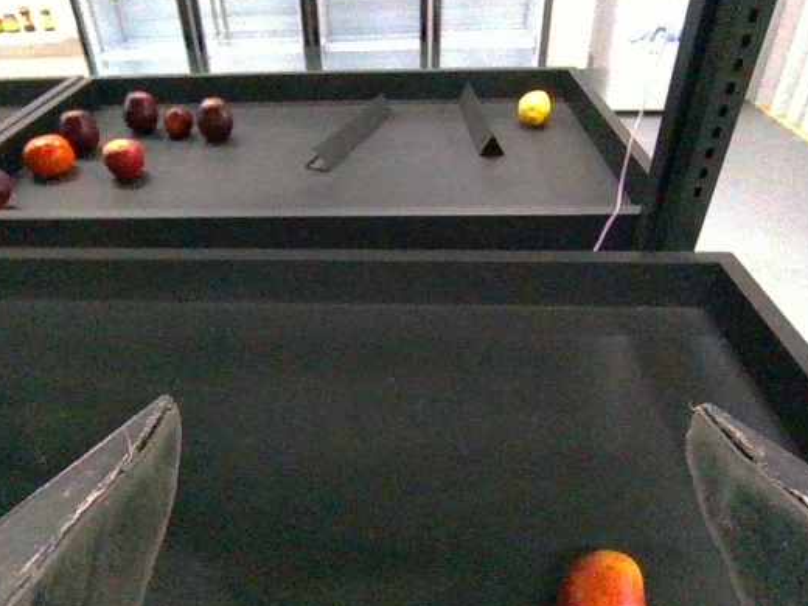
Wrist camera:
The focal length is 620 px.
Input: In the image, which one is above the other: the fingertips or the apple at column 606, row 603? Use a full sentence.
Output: In the image, the fingertips are above the apple at column 606, row 603.
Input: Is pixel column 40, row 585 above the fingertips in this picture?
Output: No.
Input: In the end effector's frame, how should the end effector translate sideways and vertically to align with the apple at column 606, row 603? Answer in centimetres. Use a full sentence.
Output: The alignment correction needed for the apple at column 606, row 603 in the end effector's frame is 14.5 centimetres to the right and 33.1 centimetres down.
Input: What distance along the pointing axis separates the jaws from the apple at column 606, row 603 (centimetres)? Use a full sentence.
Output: For the fingertips to be even with the apple at column 606, row 603, the arm must advance 18.0 centimetres.
